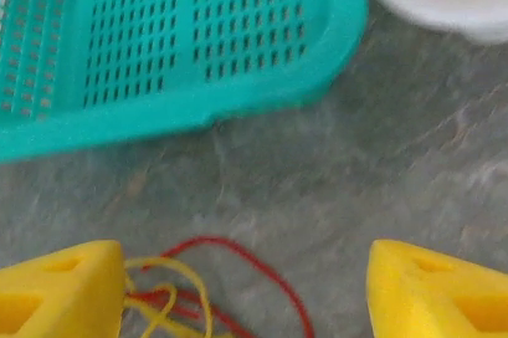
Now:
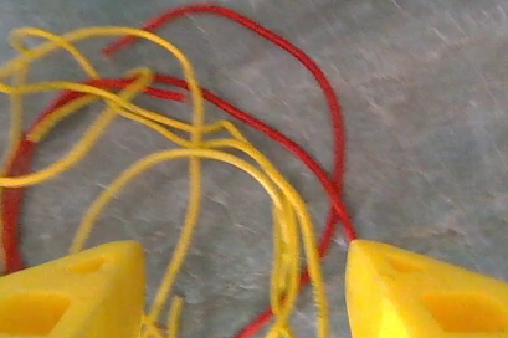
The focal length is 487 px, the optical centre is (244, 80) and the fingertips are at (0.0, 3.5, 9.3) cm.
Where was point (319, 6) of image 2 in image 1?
[300, 249]
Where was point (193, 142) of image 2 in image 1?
out of view
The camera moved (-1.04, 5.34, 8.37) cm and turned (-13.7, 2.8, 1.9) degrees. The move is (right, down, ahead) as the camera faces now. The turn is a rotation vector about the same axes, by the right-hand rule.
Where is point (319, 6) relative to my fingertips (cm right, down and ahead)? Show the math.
Same point in image 1: (300, 249)
Lens distortion: small
With the camera's turn undone = (300, 249) rotated by (13.7, -2.8, -1.9) degrees = (277, 124)
Parallax in y = 124 - 6 = 118 px
Pixels from centre = 124 - 80 = 44 px
Depth = (focal length * move down - pixels from centre * move ahead) / parallax = (487 * 5.34 - 44 * 8.37) / 118 = (2600.58 - 368.28) / 118 = 2232.3 / 118 = 18.9 cm
Right of the camera = (x - centre x) * depth / focal length = (319 - 244) * 18.9 / 487 = 2.9 cm
Down from the camera = (y - centre y) * depth / focal length = (6 - 80) * 18.9 / 487 = -2.9 cm
From the fingertips = (right, down, depth) - fingertips = (2.9, -2.9, 18.9) - (0.0, 3.5, 9.3) = (2.9, -6.4, 9.6) cm
Is that point where the fingertips would close? no
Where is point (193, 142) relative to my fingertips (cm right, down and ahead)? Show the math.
Same point in image 1: out of view, so can't triangulate
Estimated depth: about 19.3 cm
Right of the camera = (x - centre x) * depth / focal length = (193 - 244) * 19.3 / 487 = -2.0 cm
Down from the camera = (y - centre y) * depth / focal length = (142 - 80) * 19.3 / 487 = 2.5 cm
From the fingertips = (right, down, depth) - fingertips = (-2.0, 2.5, 19.3) - (0.0, 3.5, 9.3) = (-2.0, -1.0, 10.0) cm
Is that point where the fingertips would close? no
